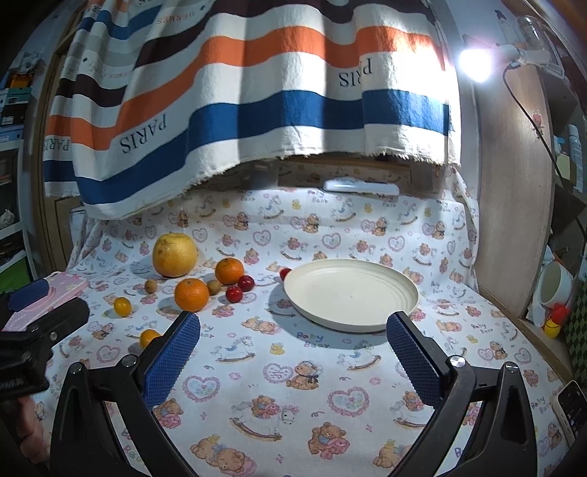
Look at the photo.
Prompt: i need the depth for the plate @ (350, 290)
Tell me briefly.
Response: I'd estimate 0.335 meters.

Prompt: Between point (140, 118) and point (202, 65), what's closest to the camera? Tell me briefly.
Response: Point (202, 65) is nearer.

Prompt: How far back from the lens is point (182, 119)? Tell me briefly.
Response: Estimated at 0.313 meters.

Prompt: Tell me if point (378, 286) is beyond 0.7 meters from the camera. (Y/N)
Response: N.

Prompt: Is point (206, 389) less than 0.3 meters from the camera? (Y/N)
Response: Y.

